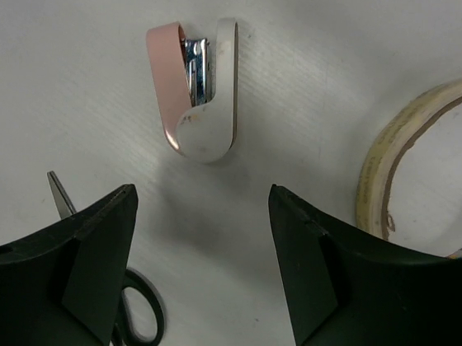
- the tape roll left-right relation to gripper: right
- forward gripper travel left to the tape roll: 1.6cm
